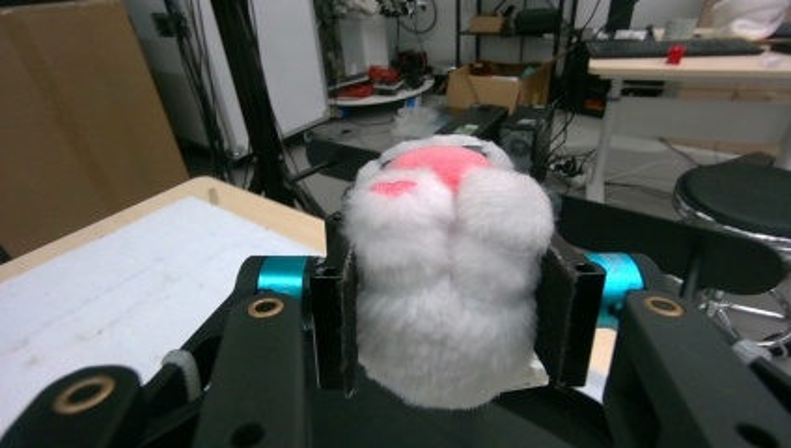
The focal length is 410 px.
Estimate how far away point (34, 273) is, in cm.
49.8
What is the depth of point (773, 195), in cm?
85.1
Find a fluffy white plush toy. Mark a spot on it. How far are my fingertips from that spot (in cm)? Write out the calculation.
Where the fingertips would meet: pixel (427, 246), depth ~ 11.2 cm
Fluffy white plush toy: pixel (448, 228), depth ~ 8.6 cm
Forward = object depth - fingertip depth = 8.6 - 11.2 = -2.6 cm
Right of the fingertips ~ 0.2 cm
Down from the fingertips ~ -0.5 cm
Distance = sqrt(forward**2 + right**2 + down**2) = sqrt((-2.6)**2 + 0.2**2 + (-0.5)**2) = 2.7 cm
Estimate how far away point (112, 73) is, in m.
1.614
